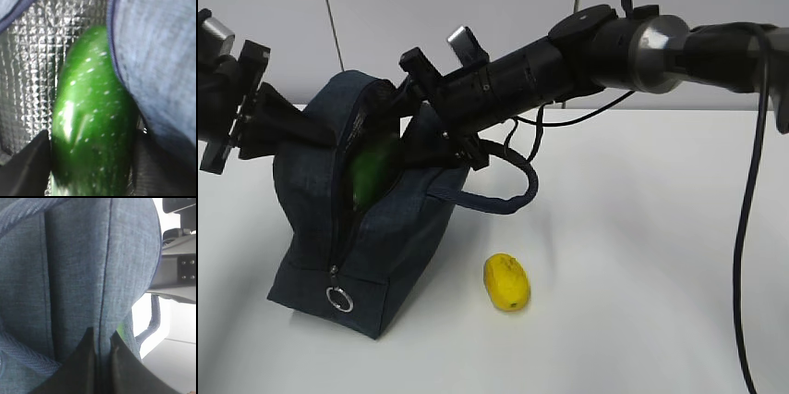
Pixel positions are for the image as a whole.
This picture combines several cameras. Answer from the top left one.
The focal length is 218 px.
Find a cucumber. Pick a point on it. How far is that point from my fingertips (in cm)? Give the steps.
Where the fingertips would meet: pixel (90, 144), depth ≈ 12.1 cm
Cucumber: pixel (93, 129), depth ≈ 9.4 cm
Ahead = object depth - fingertip depth = 9.4 - 12.1 = -2.7 cm
Right of the fingertips ≈ 0.2 cm
Down from the fingertips ≈ -1.2 cm
Distance = √(ahead² + right² + down²) = √((-2.7)² + 0.2² + (-1.2)²) = 3.0 cm
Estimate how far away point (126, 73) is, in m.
0.090
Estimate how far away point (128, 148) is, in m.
0.104
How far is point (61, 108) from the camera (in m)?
0.099
